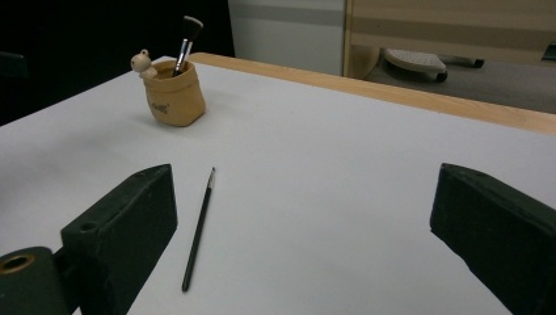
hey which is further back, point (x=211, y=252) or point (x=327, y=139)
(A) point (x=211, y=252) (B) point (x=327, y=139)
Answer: (B)
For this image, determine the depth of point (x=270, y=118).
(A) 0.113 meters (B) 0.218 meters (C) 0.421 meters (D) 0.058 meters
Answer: (C)
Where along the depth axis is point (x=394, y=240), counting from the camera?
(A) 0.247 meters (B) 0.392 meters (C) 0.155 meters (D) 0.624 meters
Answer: (A)
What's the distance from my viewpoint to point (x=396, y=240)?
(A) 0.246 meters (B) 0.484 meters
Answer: (A)
